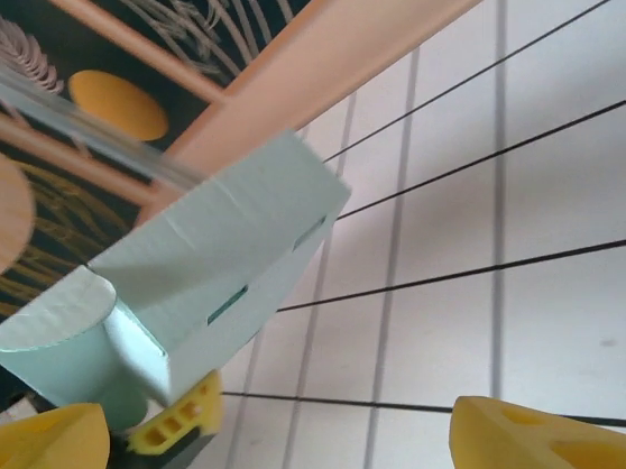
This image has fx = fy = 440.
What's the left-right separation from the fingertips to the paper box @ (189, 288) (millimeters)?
Left: 28 mm
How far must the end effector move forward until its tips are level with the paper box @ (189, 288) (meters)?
Approx. 0.06 m
